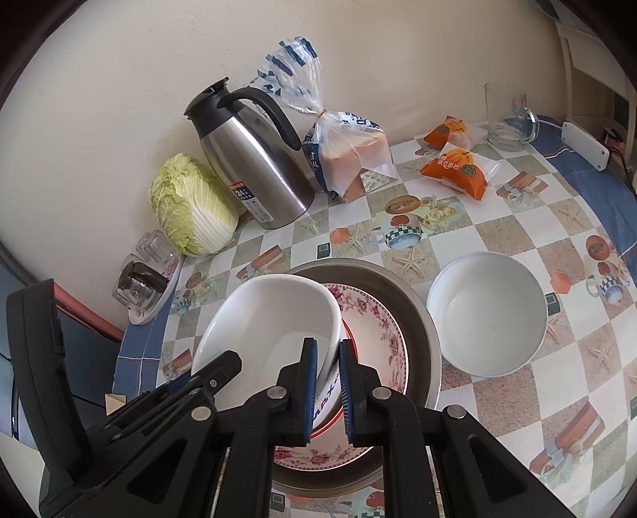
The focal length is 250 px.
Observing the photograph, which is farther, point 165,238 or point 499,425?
point 165,238

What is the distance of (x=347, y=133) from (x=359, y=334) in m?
0.267

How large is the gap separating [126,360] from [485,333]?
0.736 meters

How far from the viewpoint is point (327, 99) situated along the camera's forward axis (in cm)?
36.2

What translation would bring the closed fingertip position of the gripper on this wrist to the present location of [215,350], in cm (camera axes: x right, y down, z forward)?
(-8.2, 1.6, 3.9)

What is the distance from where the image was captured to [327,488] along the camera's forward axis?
135 mm

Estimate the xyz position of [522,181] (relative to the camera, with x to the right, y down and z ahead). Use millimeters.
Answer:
(303, -150, 256)

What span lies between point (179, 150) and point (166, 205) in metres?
0.174

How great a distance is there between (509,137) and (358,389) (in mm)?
482

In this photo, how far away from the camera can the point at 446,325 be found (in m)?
0.202

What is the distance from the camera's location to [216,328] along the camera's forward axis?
0.170 meters

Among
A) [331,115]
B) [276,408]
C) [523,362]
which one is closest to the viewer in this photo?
[276,408]

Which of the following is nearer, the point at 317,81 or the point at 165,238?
the point at 317,81

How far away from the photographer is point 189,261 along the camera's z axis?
20.47 inches

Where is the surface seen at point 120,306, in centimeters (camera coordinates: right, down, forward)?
(-105.7, 13.3, 94.5)

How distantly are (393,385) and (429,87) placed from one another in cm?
50.1

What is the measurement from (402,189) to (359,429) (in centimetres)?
35.7

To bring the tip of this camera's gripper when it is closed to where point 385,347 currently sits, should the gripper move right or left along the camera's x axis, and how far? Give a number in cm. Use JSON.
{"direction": "right", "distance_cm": 5.4}

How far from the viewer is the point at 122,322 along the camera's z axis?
1.098 meters

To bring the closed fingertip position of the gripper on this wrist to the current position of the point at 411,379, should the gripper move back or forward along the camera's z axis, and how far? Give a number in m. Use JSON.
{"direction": "forward", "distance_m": 0.035}

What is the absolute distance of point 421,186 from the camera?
1.100 feet

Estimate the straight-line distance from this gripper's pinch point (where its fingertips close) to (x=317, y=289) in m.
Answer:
0.038

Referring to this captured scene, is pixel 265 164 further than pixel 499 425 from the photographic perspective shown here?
Yes

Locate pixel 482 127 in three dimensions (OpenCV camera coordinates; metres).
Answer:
(0.317, -0.305, 0.337)

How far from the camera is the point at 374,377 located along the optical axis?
9.0 cm

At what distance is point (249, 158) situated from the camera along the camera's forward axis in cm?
32.6

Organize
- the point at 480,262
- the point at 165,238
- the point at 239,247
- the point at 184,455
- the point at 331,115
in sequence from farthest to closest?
the point at 165,238 > the point at 239,247 > the point at 331,115 > the point at 480,262 > the point at 184,455
